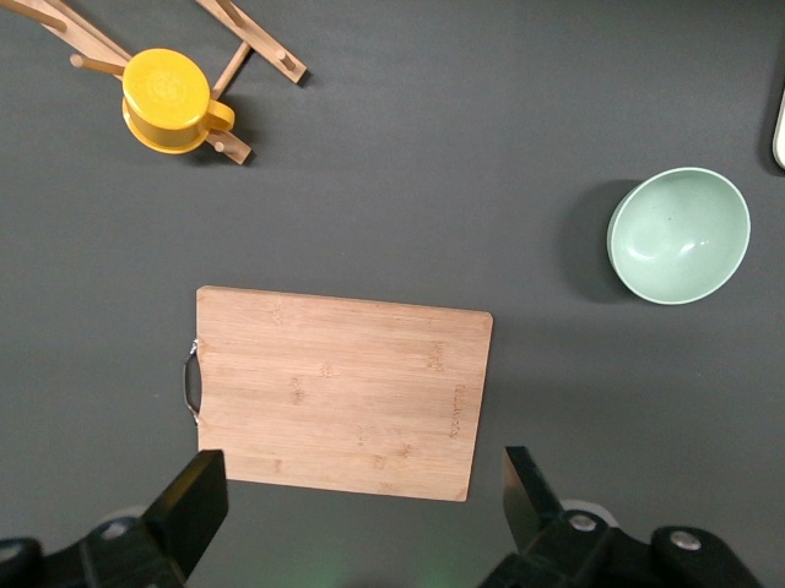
will need to grip the wooden cutting board, how wide is it
Measure in centimeters. Return JSON.

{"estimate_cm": 32.7}

How far do you reckon the wooden cutting board at pixel <331, 392> is from the mint-green bowl at pixel <680, 229>, in centimeters? Return JSON.

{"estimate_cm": 42.4}

